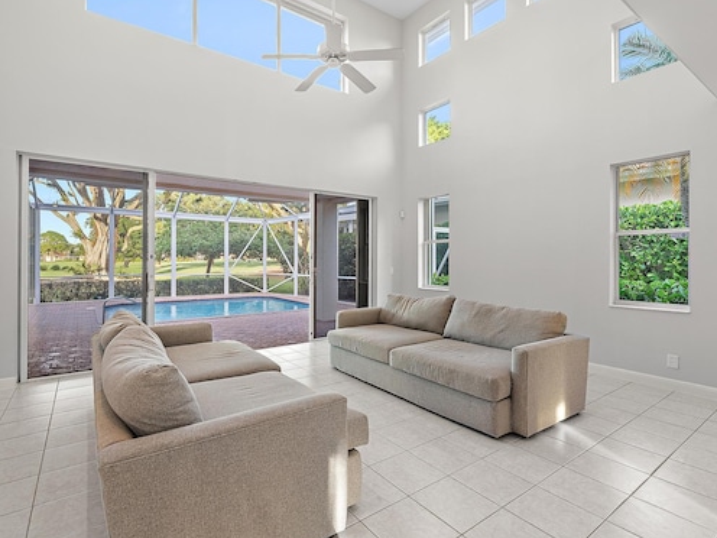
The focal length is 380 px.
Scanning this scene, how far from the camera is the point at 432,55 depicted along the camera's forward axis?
6.42m

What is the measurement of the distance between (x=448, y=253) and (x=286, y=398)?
14.4 feet

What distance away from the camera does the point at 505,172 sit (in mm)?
5244

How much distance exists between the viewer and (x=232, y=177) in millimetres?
4777

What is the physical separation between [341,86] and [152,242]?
12.5 ft

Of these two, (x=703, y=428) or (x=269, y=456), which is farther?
(x=703, y=428)

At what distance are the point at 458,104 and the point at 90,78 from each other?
15.8 feet

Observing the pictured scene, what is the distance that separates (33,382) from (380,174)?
5.39 meters

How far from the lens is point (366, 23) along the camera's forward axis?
6184 millimetres

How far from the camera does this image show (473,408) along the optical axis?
2.80m

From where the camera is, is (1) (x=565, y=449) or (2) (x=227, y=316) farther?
(2) (x=227, y=316)

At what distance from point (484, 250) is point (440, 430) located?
322cm

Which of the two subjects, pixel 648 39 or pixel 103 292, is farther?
pixel 103 292

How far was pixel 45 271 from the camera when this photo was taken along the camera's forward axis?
16.7 ft

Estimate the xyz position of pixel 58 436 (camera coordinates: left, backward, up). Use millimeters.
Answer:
(2133, -2526, -1183)

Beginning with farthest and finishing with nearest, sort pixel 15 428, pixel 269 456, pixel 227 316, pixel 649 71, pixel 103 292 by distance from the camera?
pixel 227 316, pixel 103 292, pixel 649 71, pixel 15 428, pixel 269 456

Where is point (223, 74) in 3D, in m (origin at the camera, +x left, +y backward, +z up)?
(1.75, -4.69, 2.49)

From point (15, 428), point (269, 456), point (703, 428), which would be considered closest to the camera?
point (269, 456)

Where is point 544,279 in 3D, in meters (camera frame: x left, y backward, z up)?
(-2.23, -4.89, -0.13)

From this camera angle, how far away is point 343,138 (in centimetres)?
593

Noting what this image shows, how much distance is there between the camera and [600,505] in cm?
207

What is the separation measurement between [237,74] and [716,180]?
17.1 ft

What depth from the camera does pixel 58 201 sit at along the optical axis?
5.14 m
